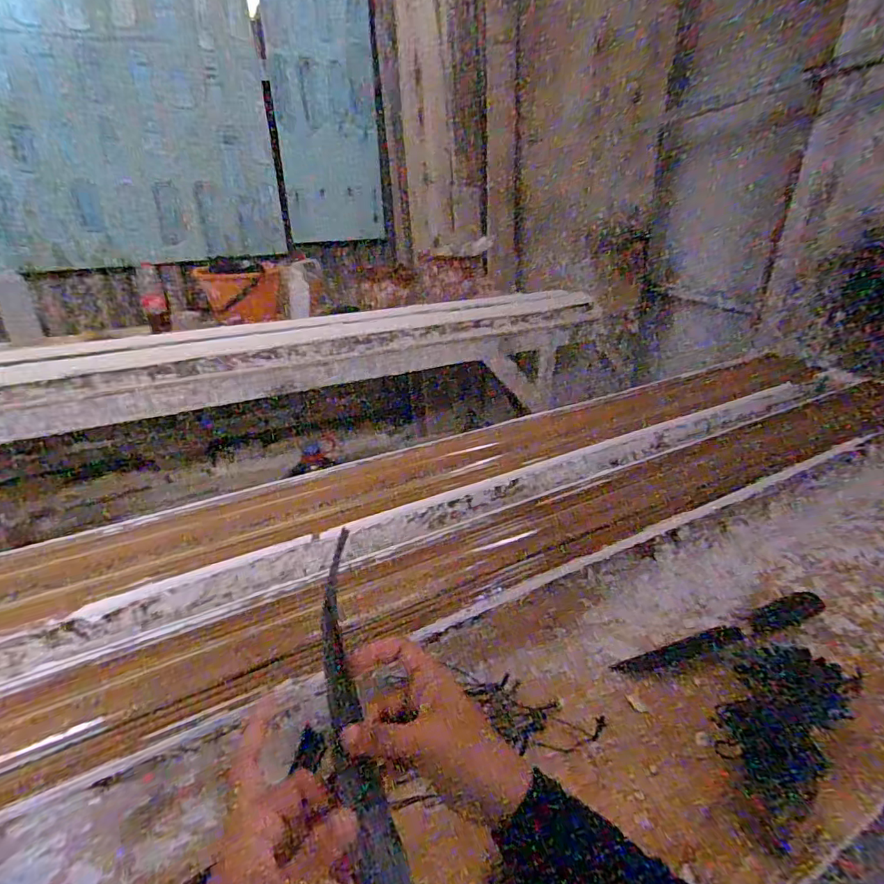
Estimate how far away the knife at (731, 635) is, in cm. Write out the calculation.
Opposite edges: (614, 672), (820, 598)
Physical size across the line of sight ≈ 22.8 cm
Size in pixels = √((820 − 614)² + (672 − 598)²) = 219 px
Focal length ≈ 500 px
Depth = focal length × physical size / size in pixels = 500 × 22.8 / 219 = 52.1 cm
